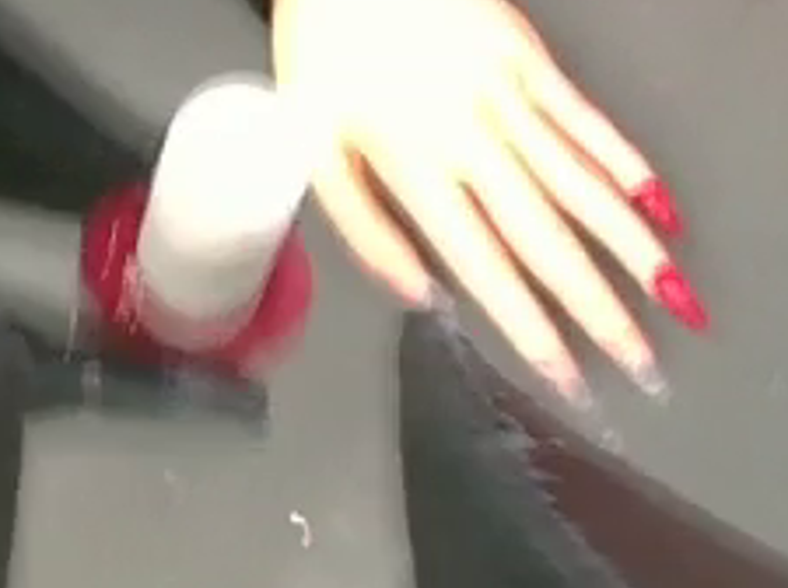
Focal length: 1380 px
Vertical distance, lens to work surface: 453 mm.
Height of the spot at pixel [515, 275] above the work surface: 19 mm.
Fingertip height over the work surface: 307 mm.
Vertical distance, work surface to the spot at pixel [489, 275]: 24 mm.
